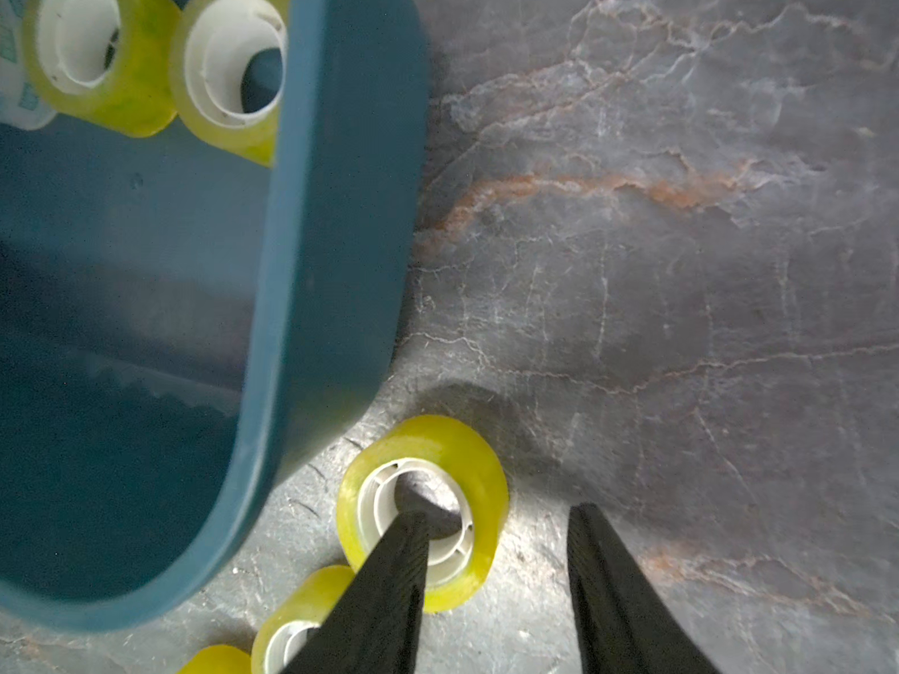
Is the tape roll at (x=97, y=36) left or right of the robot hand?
Left.
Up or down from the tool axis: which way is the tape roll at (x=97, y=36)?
Shift up.
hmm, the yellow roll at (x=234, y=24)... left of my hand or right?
Should be left.
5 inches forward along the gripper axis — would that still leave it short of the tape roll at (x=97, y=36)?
No
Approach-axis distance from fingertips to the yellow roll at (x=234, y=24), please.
About 0.074 metres, forward only.
